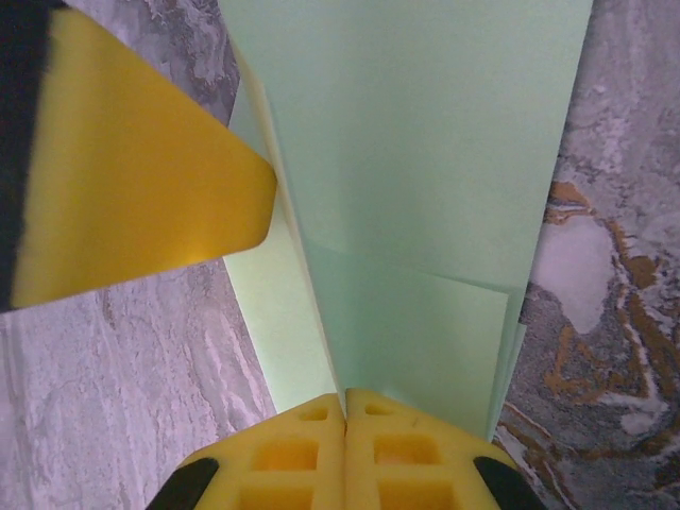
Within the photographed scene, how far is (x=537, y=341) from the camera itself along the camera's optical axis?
0.081m

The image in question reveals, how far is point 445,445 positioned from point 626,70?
0.247 feet

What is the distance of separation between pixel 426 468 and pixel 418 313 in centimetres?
4.0

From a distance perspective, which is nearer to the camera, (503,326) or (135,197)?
(135,197)

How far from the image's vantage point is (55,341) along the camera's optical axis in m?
0.195

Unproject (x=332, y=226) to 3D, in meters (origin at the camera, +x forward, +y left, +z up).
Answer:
(0.113, 0.003, 0.008)

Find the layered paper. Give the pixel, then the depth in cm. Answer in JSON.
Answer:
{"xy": [426, 160], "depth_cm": 9.5}

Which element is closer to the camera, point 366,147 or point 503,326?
point 503,326

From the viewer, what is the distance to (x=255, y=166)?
2.87 inches

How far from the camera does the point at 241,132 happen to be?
134mm

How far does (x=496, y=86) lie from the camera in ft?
0.284

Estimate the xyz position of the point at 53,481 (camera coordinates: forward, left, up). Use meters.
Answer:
(0.184, 0.128, -0.101)

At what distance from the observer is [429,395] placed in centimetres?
9.3

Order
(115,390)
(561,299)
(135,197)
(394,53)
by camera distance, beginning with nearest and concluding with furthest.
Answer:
(135,197) < (561,299) < (394,53) < (115,390)

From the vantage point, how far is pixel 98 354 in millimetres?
172

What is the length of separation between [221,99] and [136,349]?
0.320ft

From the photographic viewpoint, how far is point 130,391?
0.156 meters

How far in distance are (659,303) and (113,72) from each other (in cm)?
9.0
